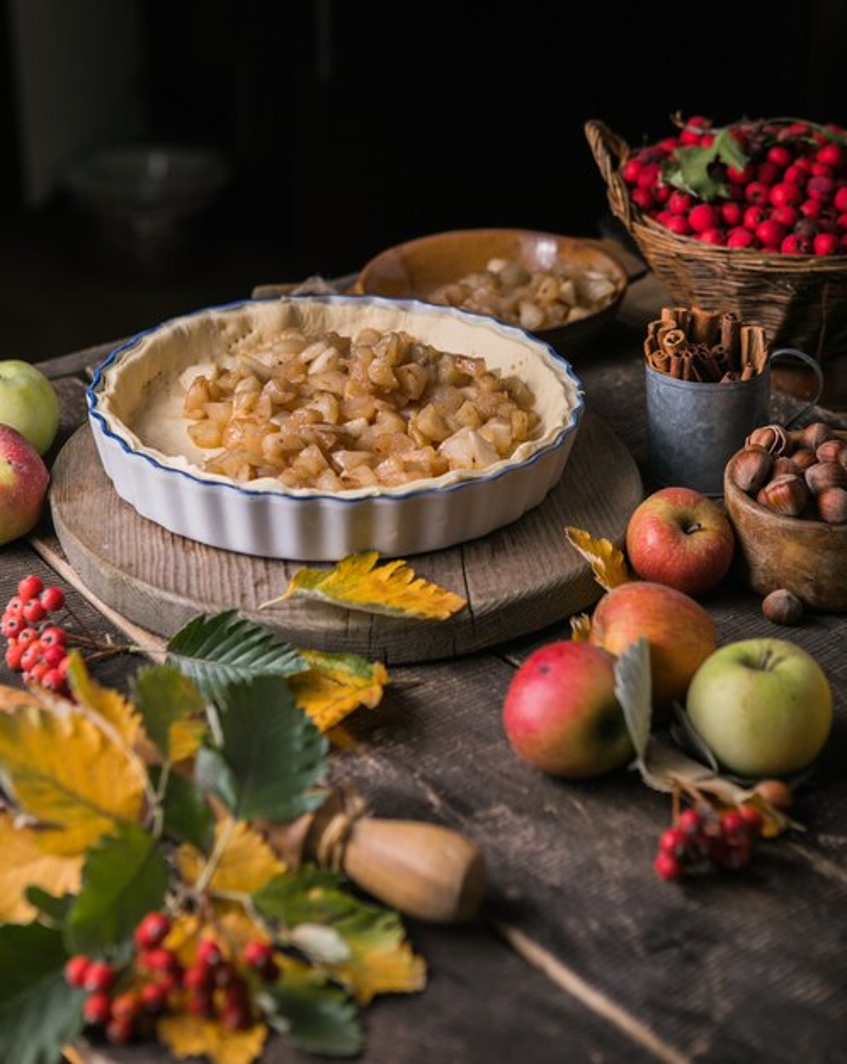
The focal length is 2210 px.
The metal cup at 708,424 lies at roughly 129.4 cm from the camera.
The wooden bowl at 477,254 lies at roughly 161.3 cm from the camera.
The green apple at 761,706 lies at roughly 106.3 cm from the camera.
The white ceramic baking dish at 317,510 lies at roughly 117.3 cm from the camera.
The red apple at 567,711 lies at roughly 106.8 cm from the camera.
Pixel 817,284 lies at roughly 141.7 cm from the camera.
